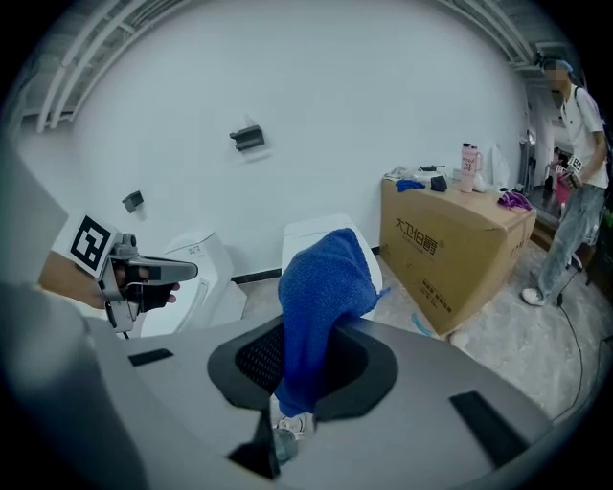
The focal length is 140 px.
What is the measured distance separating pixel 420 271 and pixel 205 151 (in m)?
1.457

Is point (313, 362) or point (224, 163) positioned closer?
point (313, 362)

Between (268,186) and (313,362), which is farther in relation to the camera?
(268,186)

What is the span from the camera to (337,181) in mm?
889

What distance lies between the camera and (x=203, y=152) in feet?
2.291

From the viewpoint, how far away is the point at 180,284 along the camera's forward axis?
0.636 m

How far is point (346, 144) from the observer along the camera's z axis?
0.778 metres

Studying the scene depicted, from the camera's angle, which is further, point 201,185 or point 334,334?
point 201,185

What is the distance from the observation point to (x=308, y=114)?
0.671m

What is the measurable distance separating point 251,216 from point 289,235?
36.0 centimetres

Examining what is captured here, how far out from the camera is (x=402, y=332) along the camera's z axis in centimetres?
6.4

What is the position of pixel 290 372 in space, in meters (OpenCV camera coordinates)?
(-0.012, 0.089, 0.079)

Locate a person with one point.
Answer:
(588,144)

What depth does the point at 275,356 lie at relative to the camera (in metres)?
0.079

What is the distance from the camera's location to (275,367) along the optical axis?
3.06 inches

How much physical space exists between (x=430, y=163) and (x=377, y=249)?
0.835 metres

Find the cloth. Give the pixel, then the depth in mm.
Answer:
[320, 287], 86 mm

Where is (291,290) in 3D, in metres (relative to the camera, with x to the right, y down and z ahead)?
(-0.011, 0.030, 0.088)
